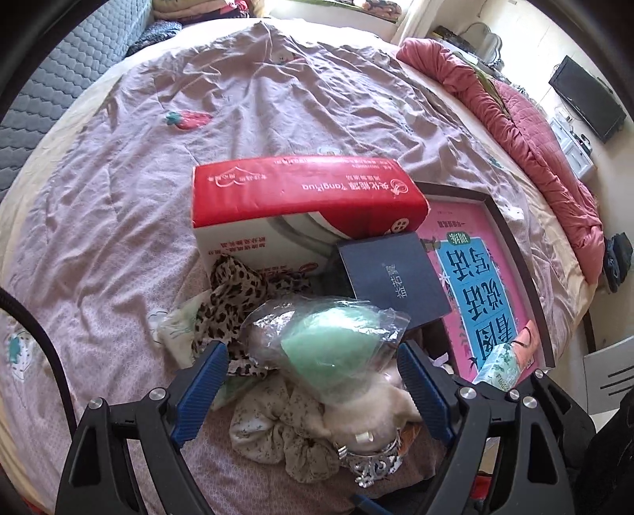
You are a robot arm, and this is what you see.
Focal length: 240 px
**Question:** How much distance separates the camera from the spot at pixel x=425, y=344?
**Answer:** 8.4 inches

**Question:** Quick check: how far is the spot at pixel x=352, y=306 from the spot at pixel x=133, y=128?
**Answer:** 15.7 inches

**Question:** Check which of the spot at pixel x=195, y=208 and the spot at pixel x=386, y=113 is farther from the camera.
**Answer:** The spot at pixel x=386, y=113

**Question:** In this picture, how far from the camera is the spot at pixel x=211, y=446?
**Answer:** 5.4 inches

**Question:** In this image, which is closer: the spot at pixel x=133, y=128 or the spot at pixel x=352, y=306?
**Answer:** The spot at pixel x=352, y=306

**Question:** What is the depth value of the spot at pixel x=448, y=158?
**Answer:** 14.0 inches

